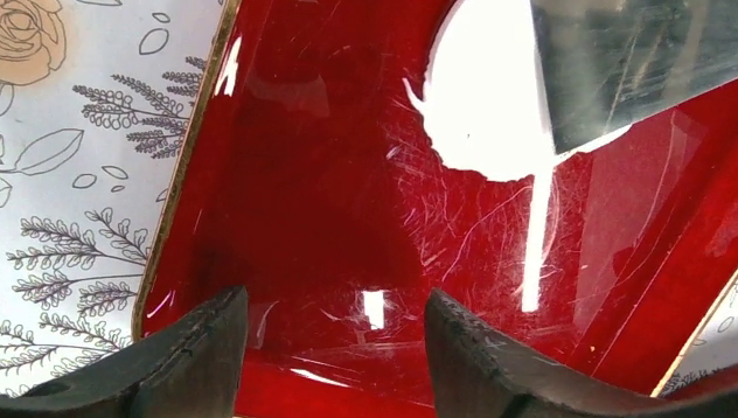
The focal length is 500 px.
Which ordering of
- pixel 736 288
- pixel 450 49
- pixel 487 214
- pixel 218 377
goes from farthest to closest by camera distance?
pixel 736 288 > pixel 487 214 > pixel 450 49 > pixel 218 377

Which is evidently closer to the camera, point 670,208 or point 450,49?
point 450,49

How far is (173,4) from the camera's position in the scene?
0.407 ft

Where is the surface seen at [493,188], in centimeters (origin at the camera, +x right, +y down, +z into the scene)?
(3.7, -0.6, 15.4)

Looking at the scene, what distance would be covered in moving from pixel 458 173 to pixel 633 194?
0.190 ft

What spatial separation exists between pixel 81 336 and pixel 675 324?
7.43 inches

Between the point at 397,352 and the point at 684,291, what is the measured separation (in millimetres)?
95

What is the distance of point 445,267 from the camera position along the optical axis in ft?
0.529

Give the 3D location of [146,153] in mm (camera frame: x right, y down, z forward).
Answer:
(-61, -15, 133)

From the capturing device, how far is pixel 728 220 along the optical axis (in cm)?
16.5

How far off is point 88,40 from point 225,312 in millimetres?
76

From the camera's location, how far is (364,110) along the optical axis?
14.1 cm

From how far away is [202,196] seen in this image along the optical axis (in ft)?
0.457

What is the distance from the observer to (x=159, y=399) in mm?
74

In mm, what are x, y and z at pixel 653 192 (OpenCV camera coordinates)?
(89, -5, 163)

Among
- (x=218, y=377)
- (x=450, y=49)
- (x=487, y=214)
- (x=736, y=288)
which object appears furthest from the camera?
(x=736, y=288)

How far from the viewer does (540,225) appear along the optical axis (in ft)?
0.528

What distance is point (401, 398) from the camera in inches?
6.87

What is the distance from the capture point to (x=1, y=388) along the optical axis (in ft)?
0.477

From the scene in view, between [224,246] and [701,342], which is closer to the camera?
[224,246]

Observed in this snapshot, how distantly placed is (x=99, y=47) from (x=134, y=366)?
8.4cm

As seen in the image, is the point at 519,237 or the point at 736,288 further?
the point at 736,288

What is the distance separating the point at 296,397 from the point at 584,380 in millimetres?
104
